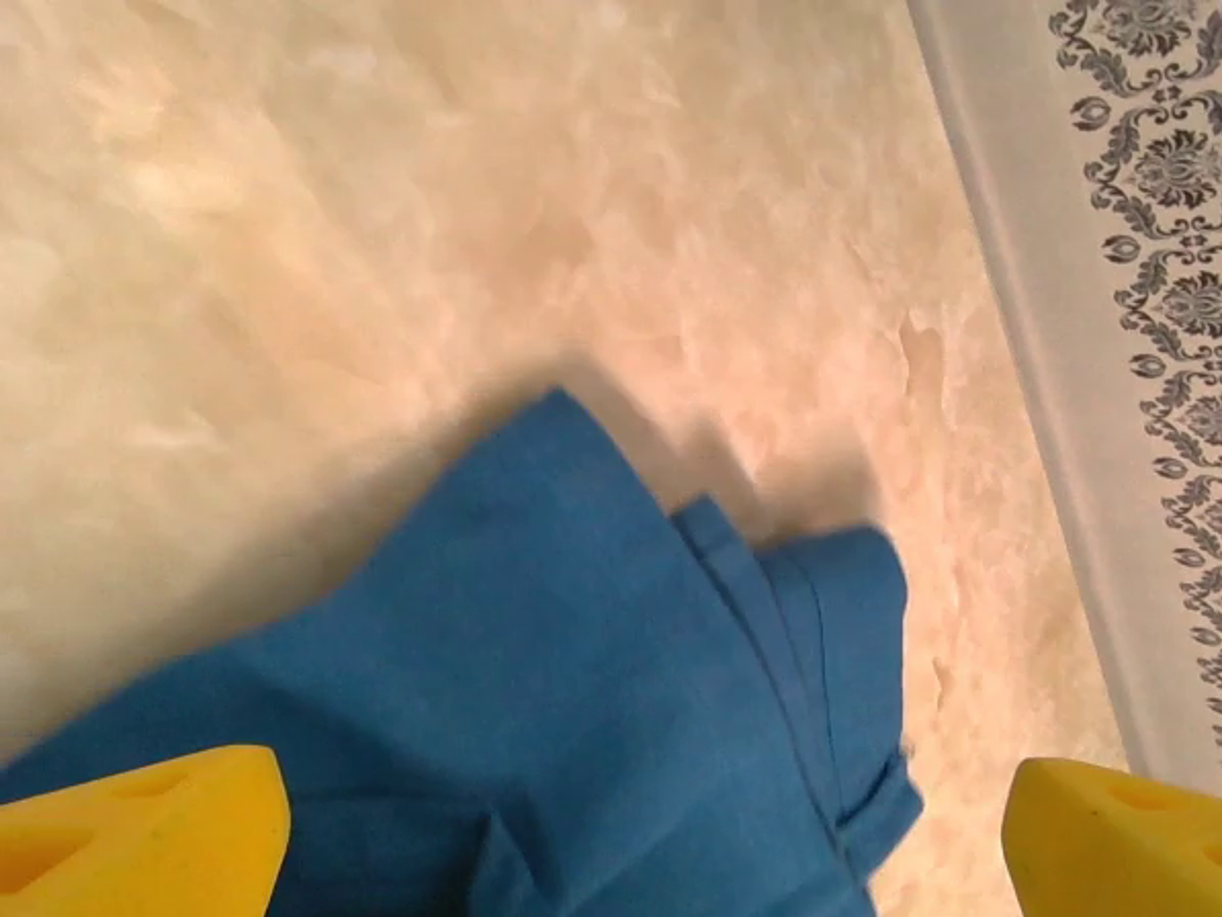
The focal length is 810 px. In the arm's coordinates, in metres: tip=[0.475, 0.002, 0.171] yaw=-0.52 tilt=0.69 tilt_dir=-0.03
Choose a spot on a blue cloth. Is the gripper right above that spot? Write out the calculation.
Blue cloth: pixel (584, 737)
Spot straight below the gripper: (310, 550)
Gap right in the picture ≈ 0.066 m
Gap up in the picture ≈ -0.058 m
Picture right, in the arm's axes = (cos(yaw), sin(yaw)) = (cos(-0.52), sin(-0.52)) = (0.868, -0.497)
Picture up, in the arm's axes = (-sin(yaw), cos(yaw)) = (0.497, 0.868)
Move = gap right × picture right + gap up × picture up = 0.066 × (0.868, -0.497) + (-0.058) × (0.497, 0.868) = (0.028, -0.083) m
New position = tip + move = (0.475, 0.002) + (0.028, -0.083) = (0.503, -0.081) m
Length of the move = √(0.028² + (-0.083)²) = 0.088 m
Lined up (within 0.02 m)? 0.088 ≥ 0.02, so no
